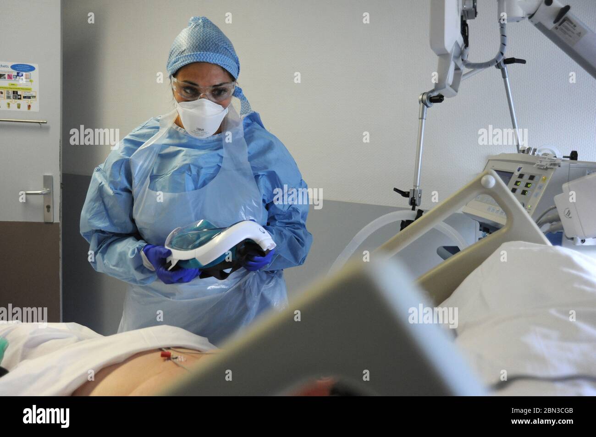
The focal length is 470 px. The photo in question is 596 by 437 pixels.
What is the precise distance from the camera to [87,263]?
2.73m

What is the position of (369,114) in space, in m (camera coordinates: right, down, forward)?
(0.39, -0.56, 2.53)

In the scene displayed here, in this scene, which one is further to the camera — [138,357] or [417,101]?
[417,101]

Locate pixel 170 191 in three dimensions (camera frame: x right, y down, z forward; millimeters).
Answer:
(-375, -79, 1372)

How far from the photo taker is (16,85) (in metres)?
2.33

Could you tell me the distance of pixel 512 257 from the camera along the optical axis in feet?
3.23

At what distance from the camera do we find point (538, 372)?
2.26 feet

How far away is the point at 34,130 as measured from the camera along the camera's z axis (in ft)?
7.73

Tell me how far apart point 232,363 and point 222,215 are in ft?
3.30

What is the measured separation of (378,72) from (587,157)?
1.22 m

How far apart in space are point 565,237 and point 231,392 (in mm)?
1435

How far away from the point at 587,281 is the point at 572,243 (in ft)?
2.50

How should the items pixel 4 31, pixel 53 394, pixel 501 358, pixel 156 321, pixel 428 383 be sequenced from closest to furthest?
pixel 428 383
pixel 501 358
pixel 53 394
pixel 156 321
pixel 4 31

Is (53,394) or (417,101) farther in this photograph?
(417,101)

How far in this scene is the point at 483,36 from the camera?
2447 mm

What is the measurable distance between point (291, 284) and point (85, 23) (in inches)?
75.2

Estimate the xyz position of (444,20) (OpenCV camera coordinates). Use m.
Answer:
(0.44, -0.59, 1.40)

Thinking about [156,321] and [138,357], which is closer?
[138,357]

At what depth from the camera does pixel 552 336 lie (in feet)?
2.40

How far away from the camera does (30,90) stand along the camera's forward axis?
7.68ft

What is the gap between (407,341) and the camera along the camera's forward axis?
1.31 feet

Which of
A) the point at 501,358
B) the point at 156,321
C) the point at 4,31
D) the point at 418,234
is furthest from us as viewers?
the point at 4,31

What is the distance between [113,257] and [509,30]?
7.42ft
